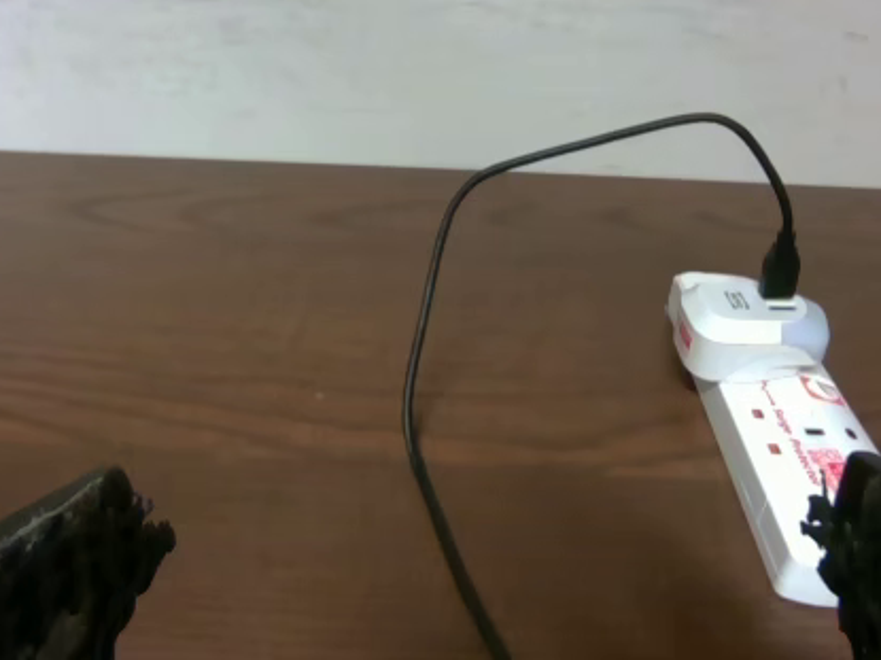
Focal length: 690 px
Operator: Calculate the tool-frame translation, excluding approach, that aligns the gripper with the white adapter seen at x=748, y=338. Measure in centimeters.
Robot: right: 13.1 cm, then down: 9.3 cm
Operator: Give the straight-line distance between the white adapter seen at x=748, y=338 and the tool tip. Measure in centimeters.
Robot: 26.8 cm
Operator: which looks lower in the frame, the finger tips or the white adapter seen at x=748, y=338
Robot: the finger tips
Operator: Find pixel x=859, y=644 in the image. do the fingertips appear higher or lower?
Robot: higher
